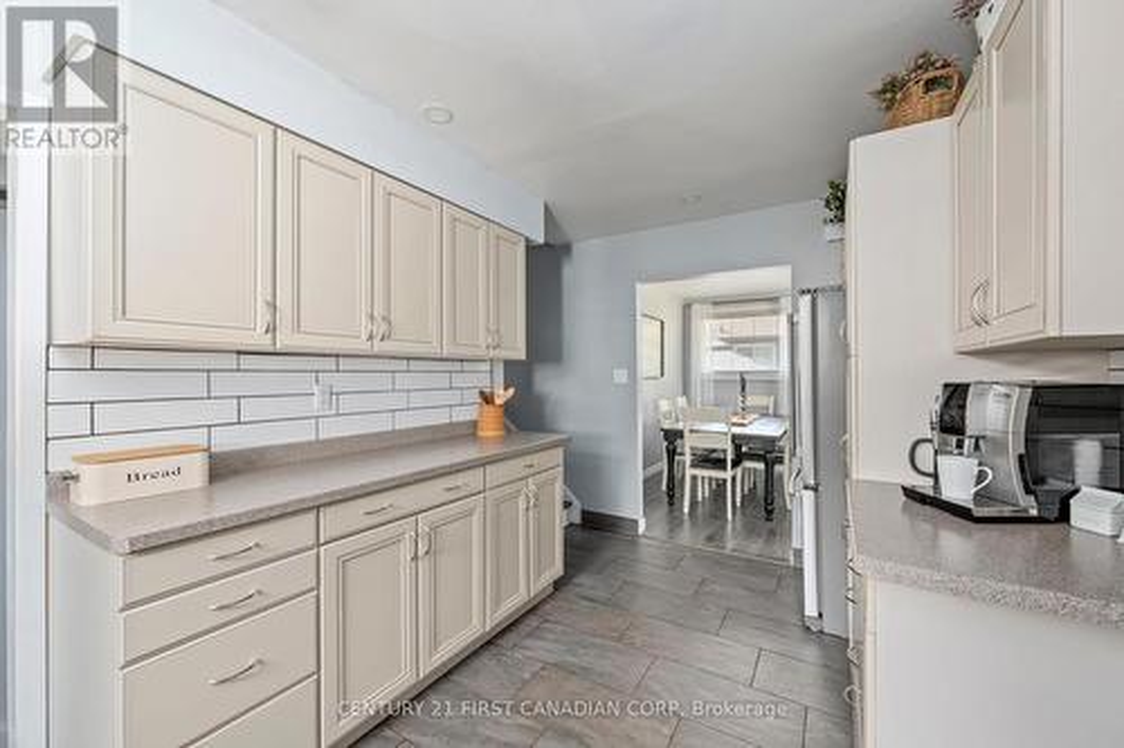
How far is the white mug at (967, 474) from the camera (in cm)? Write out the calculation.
Edges: (936, 477), (992, 477)
Physical span: about 15.2 cm
Span in the image = 992 - 936 = 56 px
Focal length: about 460 px
Distance = focal length * physical span / span in the image = 460 * 15.2 / 56 = 124.9 cm
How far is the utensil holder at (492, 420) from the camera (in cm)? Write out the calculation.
Edges: (490, 403), (490, 438)
Physical span: about 20.5 cm
Span in the image = 438 - 403 = 35 px
Distance = focal length * physical span / span in the image = 460 * 20.5 / 35 = 269.4 cm
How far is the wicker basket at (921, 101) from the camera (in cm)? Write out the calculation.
Edges: (887, 112), (961, 94)
Physical span: about 24.6 cm
Span in the image = sqrt((961 - 887)^2 + (112 - 94)^2) = 76 px
Distance = focal length * physical span / span in the image = 460 * 24.6 / 76 = 148.9 cm
